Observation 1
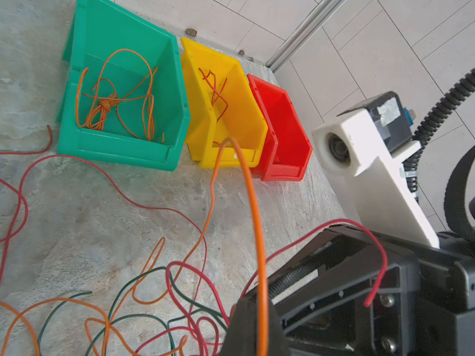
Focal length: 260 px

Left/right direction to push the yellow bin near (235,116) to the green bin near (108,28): left.
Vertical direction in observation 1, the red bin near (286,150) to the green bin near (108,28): up.
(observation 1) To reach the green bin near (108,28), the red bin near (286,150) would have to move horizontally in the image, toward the left.
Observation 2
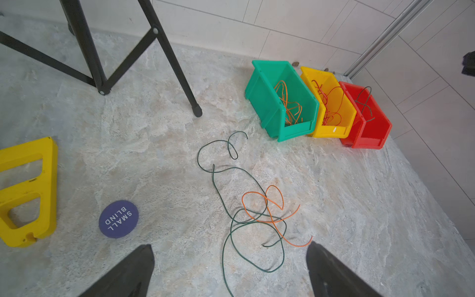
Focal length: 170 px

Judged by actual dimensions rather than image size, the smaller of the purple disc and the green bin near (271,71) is the purple disc.
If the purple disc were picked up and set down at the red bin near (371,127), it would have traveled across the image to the right.
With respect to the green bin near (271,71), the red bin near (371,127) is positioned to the right in the frame.
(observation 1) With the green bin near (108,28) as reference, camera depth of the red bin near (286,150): farther.
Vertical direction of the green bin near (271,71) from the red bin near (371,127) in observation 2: up
